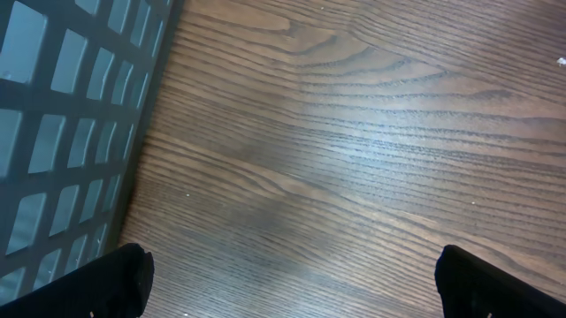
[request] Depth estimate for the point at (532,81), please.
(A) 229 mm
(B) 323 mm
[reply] A
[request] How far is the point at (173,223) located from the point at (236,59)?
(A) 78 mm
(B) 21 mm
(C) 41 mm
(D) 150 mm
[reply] D
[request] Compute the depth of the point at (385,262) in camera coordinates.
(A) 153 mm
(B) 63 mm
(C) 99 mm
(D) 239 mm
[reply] D
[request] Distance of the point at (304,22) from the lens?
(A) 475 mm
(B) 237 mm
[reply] B
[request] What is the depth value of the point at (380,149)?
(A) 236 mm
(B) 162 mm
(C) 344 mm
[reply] A
